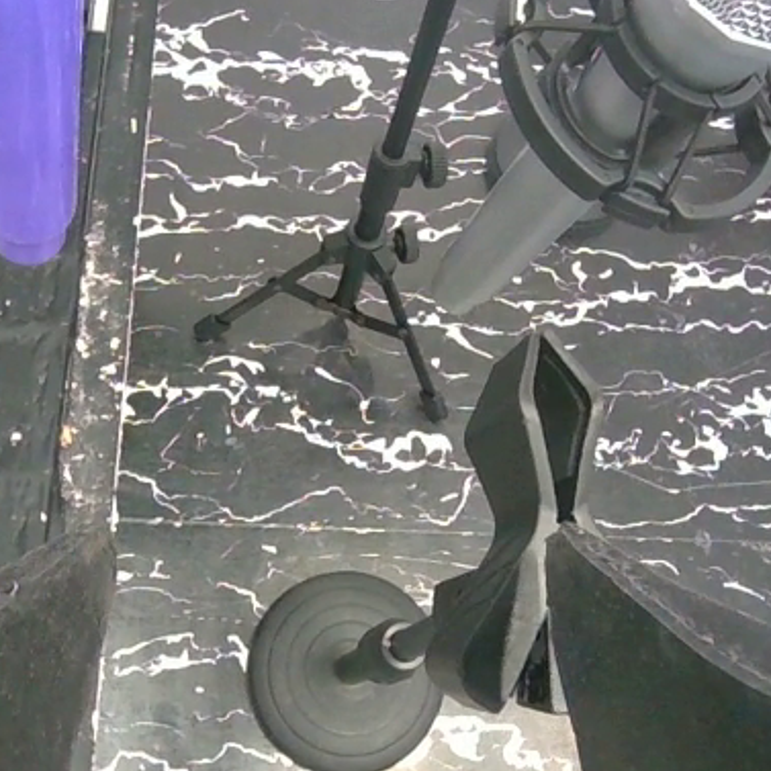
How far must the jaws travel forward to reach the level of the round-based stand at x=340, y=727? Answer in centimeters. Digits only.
8.2
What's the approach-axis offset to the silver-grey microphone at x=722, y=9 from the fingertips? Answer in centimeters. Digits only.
12.3
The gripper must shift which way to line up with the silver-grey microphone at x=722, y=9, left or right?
right
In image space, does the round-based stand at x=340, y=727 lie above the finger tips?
no
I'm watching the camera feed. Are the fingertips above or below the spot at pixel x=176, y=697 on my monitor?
above
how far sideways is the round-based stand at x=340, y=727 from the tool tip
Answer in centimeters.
right: 0.5
